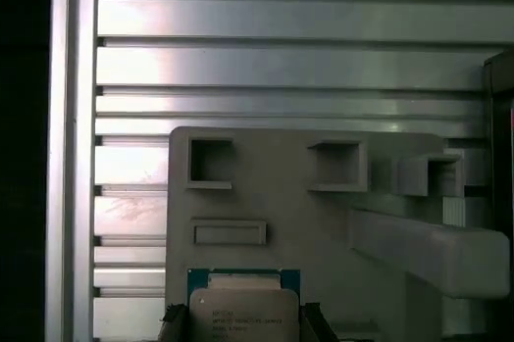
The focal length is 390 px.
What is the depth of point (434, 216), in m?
0.307
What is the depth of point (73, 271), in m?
0.307
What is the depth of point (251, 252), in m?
0.301
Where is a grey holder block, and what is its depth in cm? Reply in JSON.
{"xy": [463, 262], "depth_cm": 16.5}
